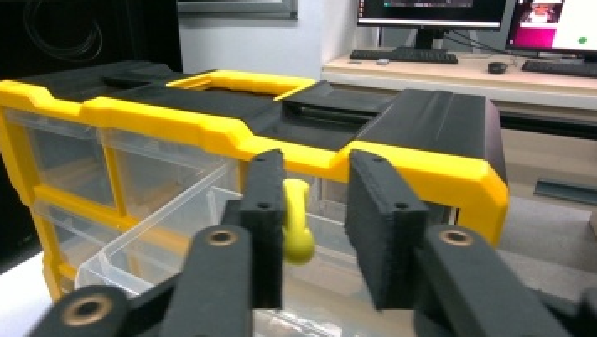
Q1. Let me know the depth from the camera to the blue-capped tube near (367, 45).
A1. I can't tell, because I don't see any blue-capped tube.

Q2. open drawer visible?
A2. Yes

